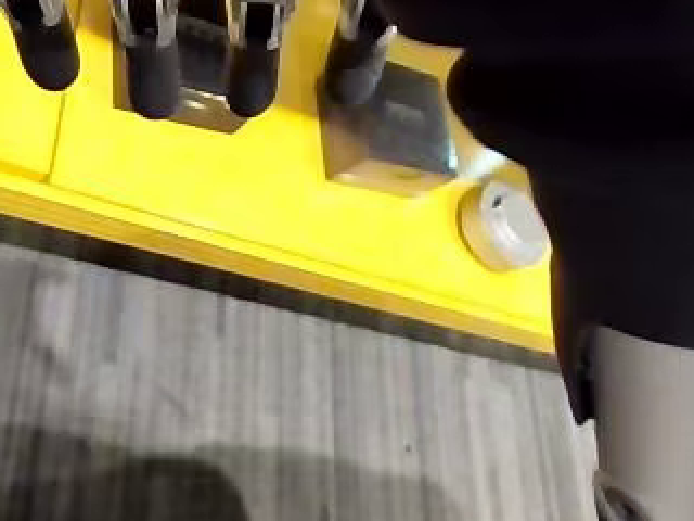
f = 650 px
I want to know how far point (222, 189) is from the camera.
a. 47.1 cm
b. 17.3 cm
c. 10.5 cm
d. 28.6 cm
a
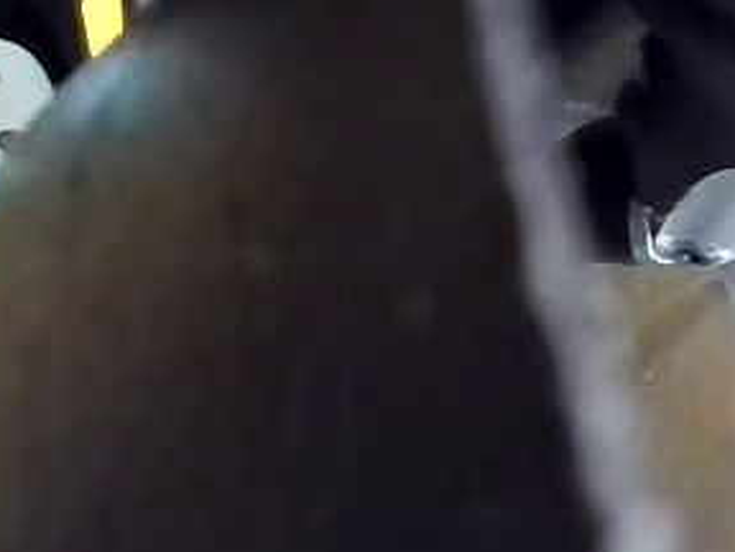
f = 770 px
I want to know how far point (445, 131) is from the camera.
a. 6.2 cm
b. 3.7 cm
a
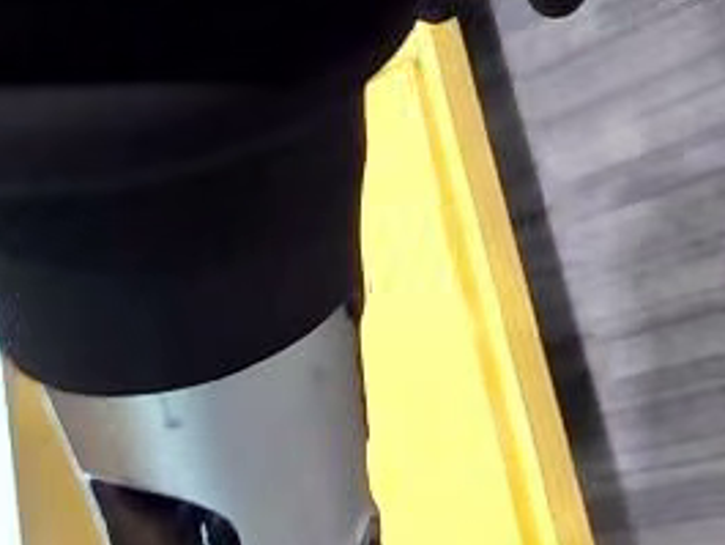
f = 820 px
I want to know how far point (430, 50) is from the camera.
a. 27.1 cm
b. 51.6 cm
b
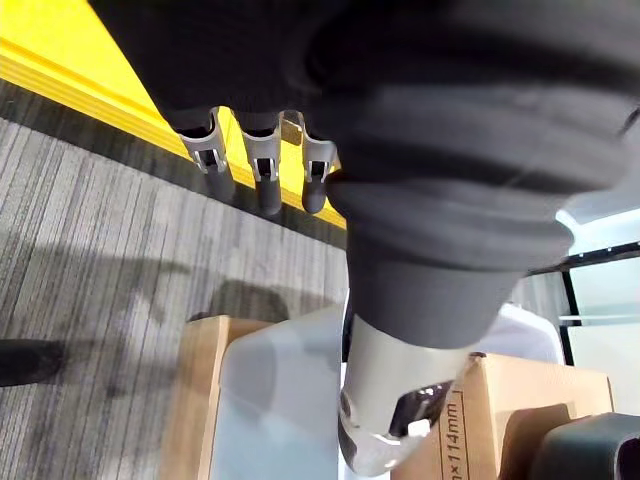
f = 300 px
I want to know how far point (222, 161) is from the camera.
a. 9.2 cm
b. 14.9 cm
b
